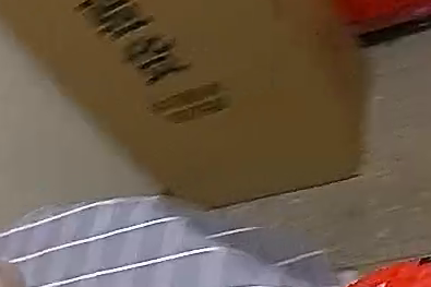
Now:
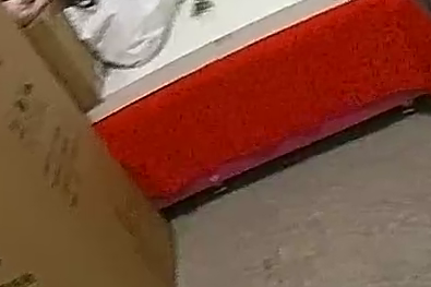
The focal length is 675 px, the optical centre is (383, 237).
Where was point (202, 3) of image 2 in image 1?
out of view
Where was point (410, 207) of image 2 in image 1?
out of view
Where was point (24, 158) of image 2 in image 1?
out of view
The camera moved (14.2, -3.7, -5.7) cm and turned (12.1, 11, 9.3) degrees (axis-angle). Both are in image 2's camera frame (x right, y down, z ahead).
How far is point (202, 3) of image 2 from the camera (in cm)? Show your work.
Same point in image 1: out of view, so can't triangulate
Depth by eye ≈ 153.0 cm
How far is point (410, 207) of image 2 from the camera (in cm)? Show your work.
Same point in image 1: out of view, so can't triangulate
Depth by eye ≈ 142.9 cm
